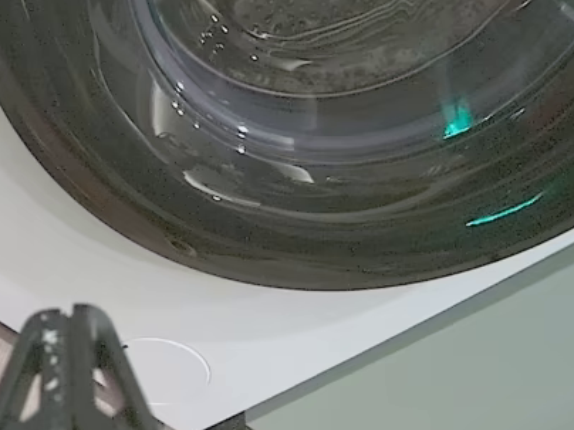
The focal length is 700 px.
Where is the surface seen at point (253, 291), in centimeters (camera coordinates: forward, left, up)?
(63.4, 3.0, -6.8)

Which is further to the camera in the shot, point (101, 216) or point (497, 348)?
point (497, 348)

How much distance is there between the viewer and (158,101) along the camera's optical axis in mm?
492

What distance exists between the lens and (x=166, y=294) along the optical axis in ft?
2.075

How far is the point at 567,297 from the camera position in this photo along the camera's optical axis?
2.259ft

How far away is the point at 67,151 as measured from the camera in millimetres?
488

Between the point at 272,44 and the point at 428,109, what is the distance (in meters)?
0.120

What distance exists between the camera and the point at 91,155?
1.619 ft

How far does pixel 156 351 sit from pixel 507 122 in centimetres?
37.0

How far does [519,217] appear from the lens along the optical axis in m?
0.558

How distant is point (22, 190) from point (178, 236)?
13.6 cm

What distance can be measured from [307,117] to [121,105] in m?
0.141

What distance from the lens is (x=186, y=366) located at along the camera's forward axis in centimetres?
70.7

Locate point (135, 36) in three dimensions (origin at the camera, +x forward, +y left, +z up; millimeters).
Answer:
(471, 101, 123)

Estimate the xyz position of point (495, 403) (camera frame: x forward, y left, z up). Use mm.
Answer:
(798, -209, -198)

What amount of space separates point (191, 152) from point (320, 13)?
0.129 m

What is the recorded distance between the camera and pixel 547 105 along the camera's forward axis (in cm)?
52.4

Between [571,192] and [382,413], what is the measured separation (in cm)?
35.3

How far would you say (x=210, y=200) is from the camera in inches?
21.09
